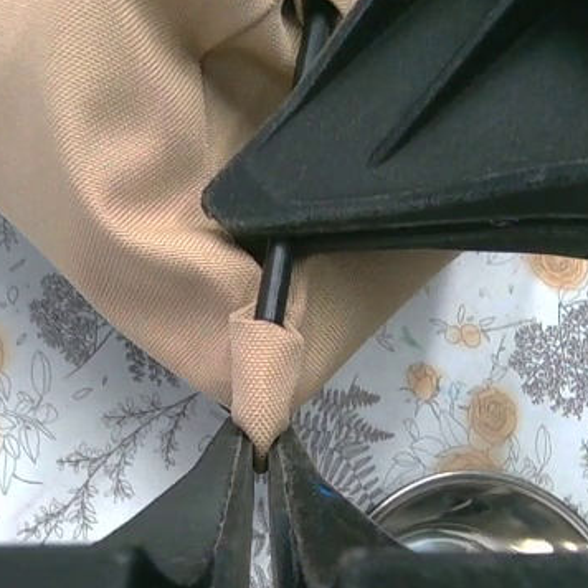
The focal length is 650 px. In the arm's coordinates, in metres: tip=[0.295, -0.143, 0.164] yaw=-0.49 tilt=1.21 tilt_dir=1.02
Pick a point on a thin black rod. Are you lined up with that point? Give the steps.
Thin black rod: pixel (275, 278)
Spot straight below the gripper: (261, 436)
Error right in the image: about -0.003 m
Error up in the image: about 0.028 m
Image right, in the arm's axes = (cos(yaw), sin(yaw)) = (cos(-0.49), sin(-0.49)) = (0.882, -0.471)
Image up, in the arm's axes = (-sin(yaw), cos(yaw)) = (0.471, 0.882)
Move = error right * image right + error up * image up = -0.003 * (0.882, -0.471) + 0.028 * (0.471, 0.882) = (0.011, 0.026) m
Goal = tip + move = (0.295, -0.143) + (0.011, 0.026) = (0.306, -0.117) m
Length of the move = sqrt(0.011^2 + 0.026^2) = 0.028 m
Lined up (within 0.02 m)? 0.028 >= 0.02, so no
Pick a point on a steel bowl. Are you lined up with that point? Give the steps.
Steel bowl: pixel (479, 516)
Spot straight below the gripper: (261, 436)
Error right in the image: about 0.119 m
Error up in the image: about -0.004 m
Image right, in the arm's axes = (cos(yaw), sin(yaw)) = (cos(-0.49), sin(-0.49)) = (0.882, -0.471)
Image up, in the arm's axes = (-sin(yaw), cos(yaw)) = (0.471, 0.882)
Move = error right * image right + error up * image up = 0.119 * (0.882, -0.471) + (-0.004) * (0.471, 0.882) = (0.103, -0.060) m
Goal = tip + move = (0.295, -0.143) + (0.103, -0.060) = (0.398, -0.203) m
Length of the move = sqrt(0.103^2 + (-0.060)^2) = 0.119 m
Lined up (within 0.02 m)? 0.119 >= 0.02, so no
